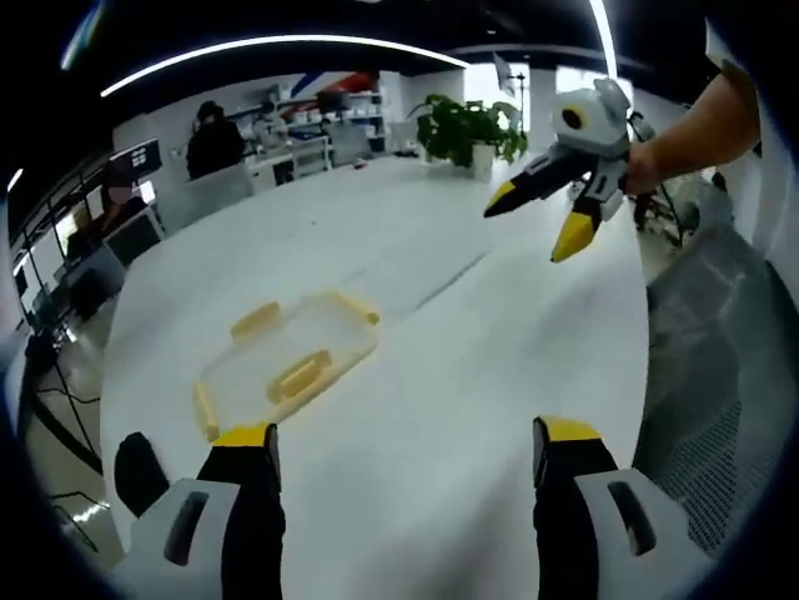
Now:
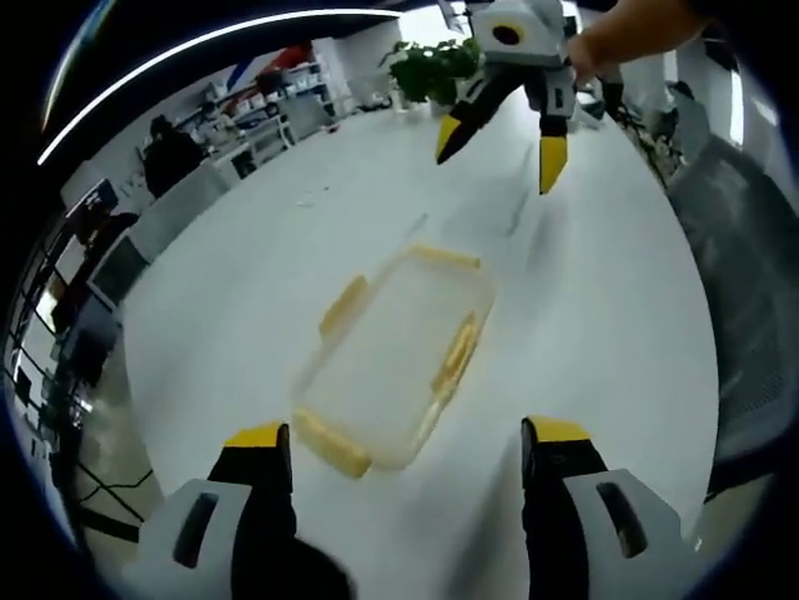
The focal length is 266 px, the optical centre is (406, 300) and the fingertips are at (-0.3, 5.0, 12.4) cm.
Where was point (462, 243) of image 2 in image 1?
[378, 298]
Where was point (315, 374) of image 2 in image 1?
[220, 365]
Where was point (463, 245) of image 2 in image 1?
[377, 301]
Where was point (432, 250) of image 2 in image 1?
[344, 299]
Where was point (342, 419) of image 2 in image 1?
[219, 400]
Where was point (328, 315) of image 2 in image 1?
[238, 325]
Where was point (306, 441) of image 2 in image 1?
[193, 407]
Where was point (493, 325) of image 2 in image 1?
[355, 373]
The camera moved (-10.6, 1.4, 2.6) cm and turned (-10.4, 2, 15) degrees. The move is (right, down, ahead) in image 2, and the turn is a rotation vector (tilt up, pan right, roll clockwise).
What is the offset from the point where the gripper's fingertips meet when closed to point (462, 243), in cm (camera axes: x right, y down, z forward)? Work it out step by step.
Match in image 1: (378, 298)
Lens distortion: small
Corrected for the turn = (378, 298) rotated by (10.4, -2, -15) degrees = (362, 258)
Shift in x = 362 - 462 = -100 px
Pixels from centre = 362 - 406 = -44 px
Depth = (focal length * move right - pixels from centre * move ahead) / shift = (266 * (-10.6) - (-44) * 2.6) / (-100) = (-2819.6 - (-114.4)) / (-100) = -2705.2 / (-100) = 27.1 cm
Right of the camera: about 5.9 cm
Down from the camera: about -6.1 cm
Offset = (right, down, depth) - fingertips = (5.9, -6.1, 27.1) - (-0.3, 5.0, 12.4) = (6.2, -11.1, 14.7) cm
Would the fingertips close on that exact spot? no
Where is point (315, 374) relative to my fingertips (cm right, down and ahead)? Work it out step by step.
Match in image 1: (220, 365)
Lens distortion: too large to triangulate
Estimated depth: about 20.0 cm
Right of the camera: about -7.4 cm
Down from the camera: about 5.9 cm
Offset = (right, down, depth) - fingertips = (-7.4, 5.9, 20.0) - (-0.3, 5.0, 12.4) = (-7.1, 0.9, 7.6) cm
Would the fingertips close on that exact spot? no
